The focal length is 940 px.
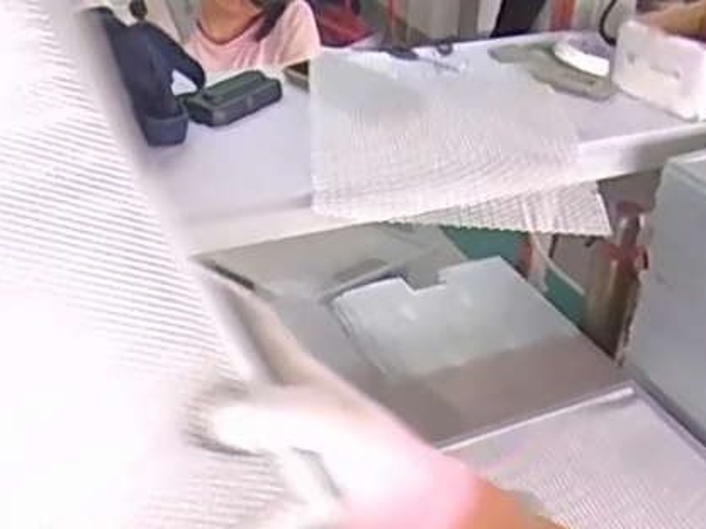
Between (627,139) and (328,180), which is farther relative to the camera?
(627,139)

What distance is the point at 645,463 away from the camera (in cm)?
97.9

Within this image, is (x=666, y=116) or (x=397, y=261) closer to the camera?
(x=666, y=116)

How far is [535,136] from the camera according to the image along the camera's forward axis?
997mm

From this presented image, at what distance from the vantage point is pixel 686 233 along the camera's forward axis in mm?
923

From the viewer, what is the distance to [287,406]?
378mm

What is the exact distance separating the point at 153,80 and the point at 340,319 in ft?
1.613

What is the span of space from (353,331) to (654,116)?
46.2cm

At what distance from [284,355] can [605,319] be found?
1006 mm

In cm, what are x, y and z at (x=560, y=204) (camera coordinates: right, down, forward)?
(19.5, -5.7, 87.9)

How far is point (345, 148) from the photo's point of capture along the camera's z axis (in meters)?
0.906

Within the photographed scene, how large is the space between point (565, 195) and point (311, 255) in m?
0.636

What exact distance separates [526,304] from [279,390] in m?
1.010

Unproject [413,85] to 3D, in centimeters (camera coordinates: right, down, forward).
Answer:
(6.9, -20.4, 107.3)

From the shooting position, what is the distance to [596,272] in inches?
54.70

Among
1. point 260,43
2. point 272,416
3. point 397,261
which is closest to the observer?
point 272,416

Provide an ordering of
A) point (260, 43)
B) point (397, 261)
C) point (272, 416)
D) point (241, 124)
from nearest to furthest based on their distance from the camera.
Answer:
point (272, 416) < point (241, 124) < point (397, 261) < point (260, 43)

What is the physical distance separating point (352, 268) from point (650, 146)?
0.569 m

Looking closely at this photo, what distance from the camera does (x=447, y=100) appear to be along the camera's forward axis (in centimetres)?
106.3

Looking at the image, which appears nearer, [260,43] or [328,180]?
[328,180]

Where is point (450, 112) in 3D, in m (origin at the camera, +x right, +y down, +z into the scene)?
(0.110, -0.172, 1.061)

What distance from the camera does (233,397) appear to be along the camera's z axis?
0.379 metres

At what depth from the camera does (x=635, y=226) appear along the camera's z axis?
4.060 ft
